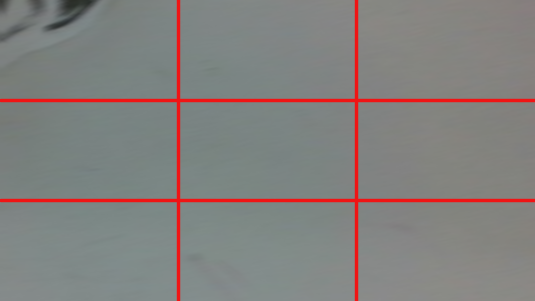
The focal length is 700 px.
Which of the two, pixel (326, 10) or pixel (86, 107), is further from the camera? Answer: pixel (326, 10)
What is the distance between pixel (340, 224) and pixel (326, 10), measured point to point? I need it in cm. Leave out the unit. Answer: 16.8
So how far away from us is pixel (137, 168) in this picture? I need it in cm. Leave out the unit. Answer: 41.3
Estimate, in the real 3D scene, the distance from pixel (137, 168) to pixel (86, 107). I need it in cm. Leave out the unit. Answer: 5.6
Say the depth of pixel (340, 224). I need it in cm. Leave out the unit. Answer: 40.6
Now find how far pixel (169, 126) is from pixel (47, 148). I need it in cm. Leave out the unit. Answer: 7.6
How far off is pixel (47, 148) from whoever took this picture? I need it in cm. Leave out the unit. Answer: 41.3
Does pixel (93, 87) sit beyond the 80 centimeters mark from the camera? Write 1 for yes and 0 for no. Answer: 0
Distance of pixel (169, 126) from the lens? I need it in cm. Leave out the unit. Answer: 43.2
